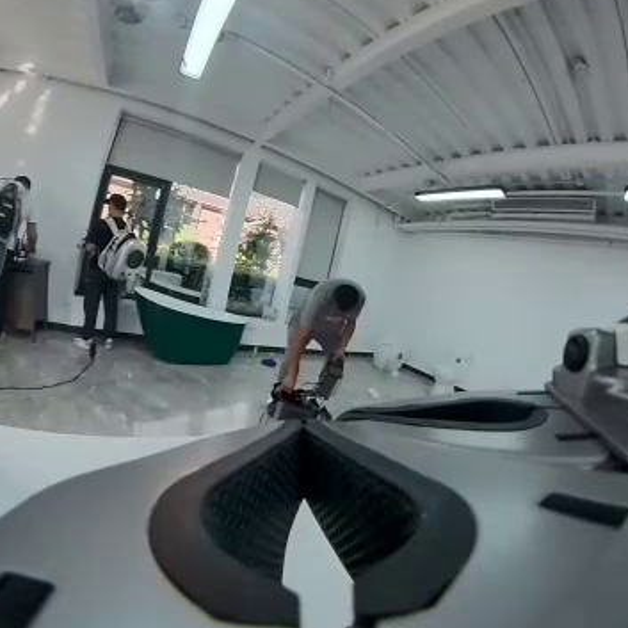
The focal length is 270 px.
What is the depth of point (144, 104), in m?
2.437
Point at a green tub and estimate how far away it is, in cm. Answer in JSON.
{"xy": [182, 333], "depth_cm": 252.5}
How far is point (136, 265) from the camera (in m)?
2.294
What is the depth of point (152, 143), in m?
2.721
